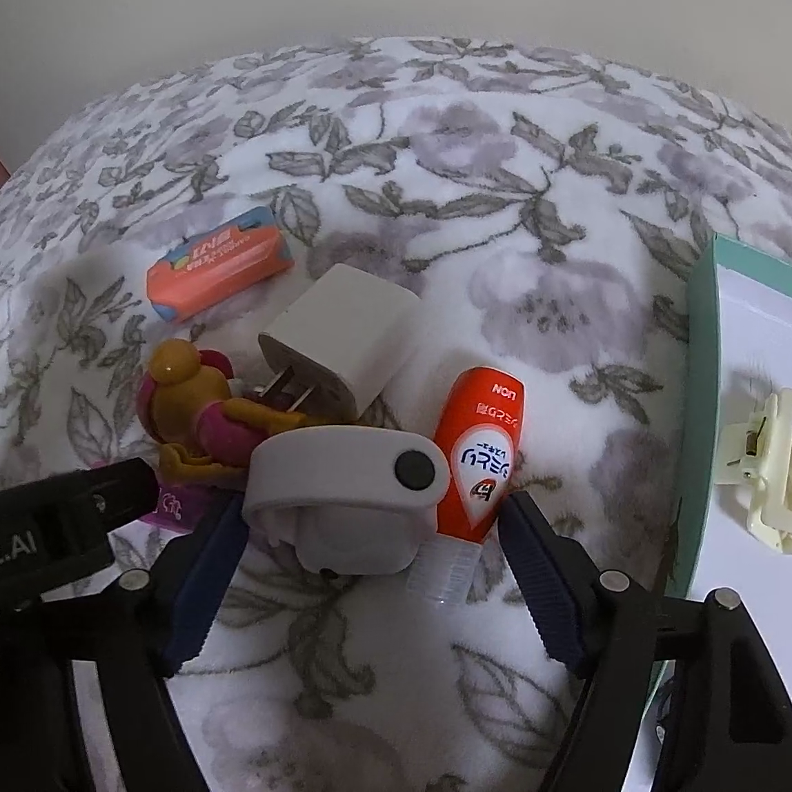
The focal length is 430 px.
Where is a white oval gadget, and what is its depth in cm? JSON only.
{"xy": [352, 494], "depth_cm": 8.9}
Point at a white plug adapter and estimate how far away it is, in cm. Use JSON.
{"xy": [340, 341], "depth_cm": 13.1}
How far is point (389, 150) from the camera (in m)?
0.213
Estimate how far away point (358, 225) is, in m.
0.192
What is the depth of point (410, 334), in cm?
14.2
